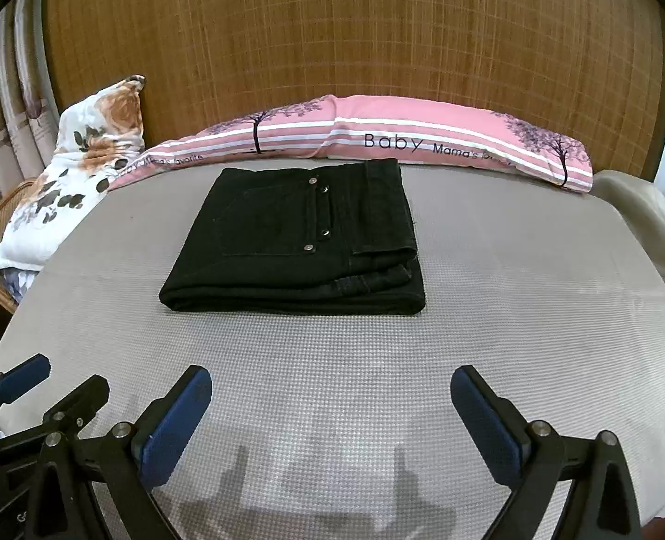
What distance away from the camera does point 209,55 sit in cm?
49.1

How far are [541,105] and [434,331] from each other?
24.07 inches

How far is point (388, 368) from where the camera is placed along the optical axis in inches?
8.71

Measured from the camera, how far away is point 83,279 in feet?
1.009

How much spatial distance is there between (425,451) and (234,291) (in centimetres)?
21.0

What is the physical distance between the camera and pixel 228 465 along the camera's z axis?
166 millimetres

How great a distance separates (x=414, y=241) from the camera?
9.92 inches

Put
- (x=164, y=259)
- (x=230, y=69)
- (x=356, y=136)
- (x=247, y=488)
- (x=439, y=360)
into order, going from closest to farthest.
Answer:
(x=247, y=488)
(x=439, y=360)
(x=164, y=259)
(x=356, y=136)
(x=230, y=69)

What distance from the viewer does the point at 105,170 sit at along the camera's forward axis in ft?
1.787

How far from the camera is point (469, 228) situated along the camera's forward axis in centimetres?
33.2

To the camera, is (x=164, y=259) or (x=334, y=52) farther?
(x=334, y=52)

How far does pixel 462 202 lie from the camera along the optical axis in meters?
0.374

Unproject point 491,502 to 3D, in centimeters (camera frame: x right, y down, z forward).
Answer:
(11.7, 16.7, 13.3)

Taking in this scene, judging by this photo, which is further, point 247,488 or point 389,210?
point 389,210

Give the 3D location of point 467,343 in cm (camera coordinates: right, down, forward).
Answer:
(12.0, 6.5, 23.0)

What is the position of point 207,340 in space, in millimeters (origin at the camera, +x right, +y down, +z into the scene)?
(-116, 64, 243)

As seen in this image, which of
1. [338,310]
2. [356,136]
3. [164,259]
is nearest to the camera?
[338,310]

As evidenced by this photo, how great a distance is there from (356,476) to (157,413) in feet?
0.496

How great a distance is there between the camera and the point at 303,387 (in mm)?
213

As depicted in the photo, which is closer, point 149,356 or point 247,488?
point 247,488

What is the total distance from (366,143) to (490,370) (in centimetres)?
37.7

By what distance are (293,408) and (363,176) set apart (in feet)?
0.821
